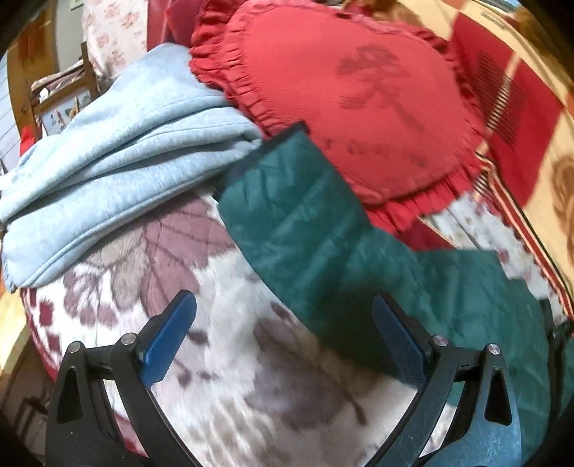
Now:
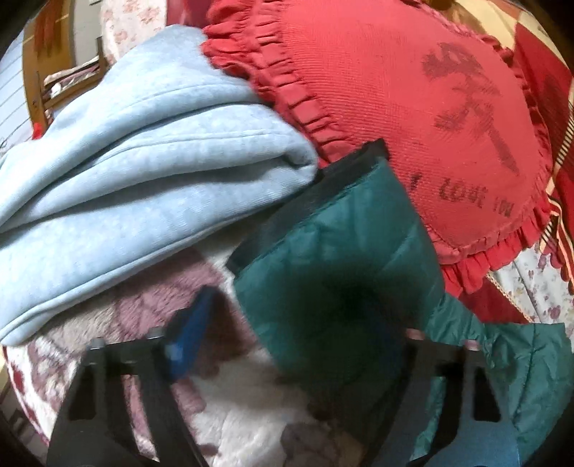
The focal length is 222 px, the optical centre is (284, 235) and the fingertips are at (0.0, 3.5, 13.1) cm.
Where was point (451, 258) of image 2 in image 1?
[373, 198]
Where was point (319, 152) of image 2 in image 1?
[265, 132]
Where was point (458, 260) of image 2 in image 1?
[380, 201]
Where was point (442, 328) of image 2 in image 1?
[371, 250]
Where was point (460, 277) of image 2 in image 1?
[390, 217]
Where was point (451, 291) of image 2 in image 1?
[382, 227]
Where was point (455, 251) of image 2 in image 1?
[375, 193]
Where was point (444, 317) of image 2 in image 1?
[373, 242]
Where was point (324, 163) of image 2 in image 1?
[268, 137]
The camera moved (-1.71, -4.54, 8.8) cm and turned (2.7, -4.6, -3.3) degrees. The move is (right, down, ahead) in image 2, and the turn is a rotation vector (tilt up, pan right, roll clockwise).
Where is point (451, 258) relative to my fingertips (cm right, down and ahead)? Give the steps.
Same point in image 1: (373, 198)
Lens distortion: too large to triangulate
Estimated depth ≈ 15.3 cm
Right of the camera ≈ 14.7 cm
Down from the camera ≈ 2.0 cm
From the fingertips = (right, down, depth) - fingertips = (14.7, 2.0, 15.3) - (0.0, 3.5, 13.1) = (14.7, -1.5, 2.2) cm
Is that point where the fingertips would close? no
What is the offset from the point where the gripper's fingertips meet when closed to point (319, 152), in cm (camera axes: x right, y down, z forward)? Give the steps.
Same point in image 1: (265, 132)
Lens distortion: too large to triangulate
Estimated depth ≈ 13.6 cm
Right of the camera ≈ 2.3 cm
Down from the camera ≈ -5.4 cm
From the fingertips = (right, down, depth) - fingertips = (2.3, -5.4, 13.6) - (0.0, 3.5, 13.1) = (2.3, -8.9, 0.5) cm
Is that point where the fingertips would close? no
